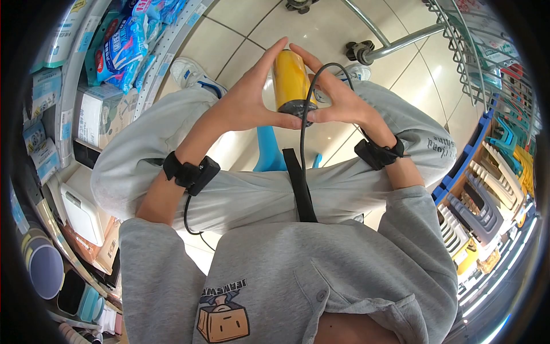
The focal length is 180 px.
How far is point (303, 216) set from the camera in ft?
1.16

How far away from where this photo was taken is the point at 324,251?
0.742 feet

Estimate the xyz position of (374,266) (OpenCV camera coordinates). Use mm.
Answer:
(123, 119, 182)

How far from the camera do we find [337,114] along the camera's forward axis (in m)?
0.23

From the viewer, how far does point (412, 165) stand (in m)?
0.27

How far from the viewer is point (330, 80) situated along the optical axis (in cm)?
22.6

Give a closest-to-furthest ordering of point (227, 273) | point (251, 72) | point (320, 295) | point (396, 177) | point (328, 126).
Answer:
1. point (320, 295)
2. point (227, 273)
3. point (251, 72)
4. point (396, 177)
5. point (328, 126)

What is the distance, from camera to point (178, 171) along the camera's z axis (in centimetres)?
21.3

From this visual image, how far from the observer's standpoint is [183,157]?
0.22 metres

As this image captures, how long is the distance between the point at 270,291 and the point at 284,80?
0.28m

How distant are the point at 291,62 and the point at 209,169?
21.8 cm

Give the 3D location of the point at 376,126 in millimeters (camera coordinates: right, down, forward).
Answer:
(157, -76, 248)

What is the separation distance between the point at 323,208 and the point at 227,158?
0.50 metres

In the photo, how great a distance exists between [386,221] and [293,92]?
289 millimetres

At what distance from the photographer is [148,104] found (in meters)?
0.45

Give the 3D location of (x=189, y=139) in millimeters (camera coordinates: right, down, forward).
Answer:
(-128, -49, 224)

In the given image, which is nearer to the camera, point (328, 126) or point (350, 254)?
point (350, 254)

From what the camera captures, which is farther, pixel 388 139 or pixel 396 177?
pixel 396 177

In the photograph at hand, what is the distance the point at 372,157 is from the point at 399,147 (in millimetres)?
66

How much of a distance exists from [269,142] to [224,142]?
28.8cm

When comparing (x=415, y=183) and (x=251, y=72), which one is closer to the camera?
(x=251, y=72)

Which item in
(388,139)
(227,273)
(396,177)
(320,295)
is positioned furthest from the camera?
(396,177)

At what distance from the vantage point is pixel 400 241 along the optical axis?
0.23 metres
